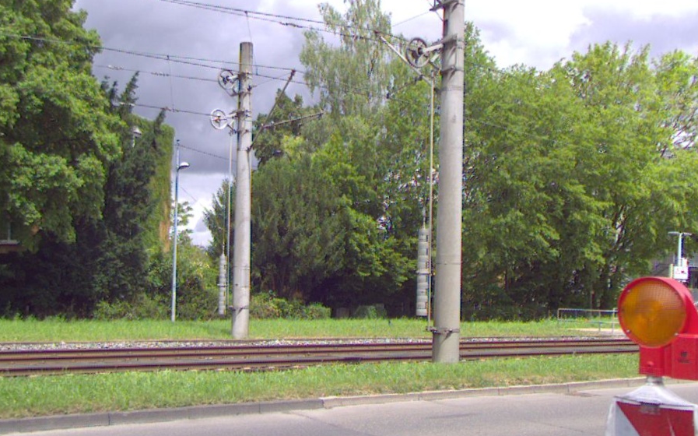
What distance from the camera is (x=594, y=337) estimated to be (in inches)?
1053

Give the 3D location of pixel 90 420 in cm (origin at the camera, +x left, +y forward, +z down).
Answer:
(282, 797, 211)

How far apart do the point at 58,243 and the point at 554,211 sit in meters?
28.0

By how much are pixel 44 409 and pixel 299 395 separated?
337cm

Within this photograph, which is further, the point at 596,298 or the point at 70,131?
the point at 596,298

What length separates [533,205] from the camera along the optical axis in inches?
1648

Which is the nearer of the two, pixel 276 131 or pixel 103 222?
pixel 103 222

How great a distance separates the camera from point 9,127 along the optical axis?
91.3 feet

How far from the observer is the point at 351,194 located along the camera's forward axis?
42432mm

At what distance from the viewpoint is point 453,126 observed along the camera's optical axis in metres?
15.4

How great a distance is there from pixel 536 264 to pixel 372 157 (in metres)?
13.4

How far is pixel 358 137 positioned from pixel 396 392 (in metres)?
31.1

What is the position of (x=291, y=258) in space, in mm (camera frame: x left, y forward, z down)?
(3087, 40310, 2062)

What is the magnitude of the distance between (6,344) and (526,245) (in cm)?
3319

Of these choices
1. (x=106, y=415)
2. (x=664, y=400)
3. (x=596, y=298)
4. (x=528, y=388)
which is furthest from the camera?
(x=596, y=298)

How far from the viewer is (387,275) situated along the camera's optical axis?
43212 mm

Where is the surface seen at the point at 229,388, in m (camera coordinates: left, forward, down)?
(1.53, 9.61, 2.09)

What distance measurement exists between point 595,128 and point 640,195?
5.95 meters

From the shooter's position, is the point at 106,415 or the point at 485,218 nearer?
the point at 106,415

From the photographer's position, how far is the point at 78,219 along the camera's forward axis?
31148 millimetres

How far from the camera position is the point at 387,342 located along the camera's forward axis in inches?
838

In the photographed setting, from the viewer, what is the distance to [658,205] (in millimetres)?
48947

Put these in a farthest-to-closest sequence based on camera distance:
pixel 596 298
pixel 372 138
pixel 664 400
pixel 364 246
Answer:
pixel 596 298 > pixel 372 138 > pixel 364 246 > pixel 664 400
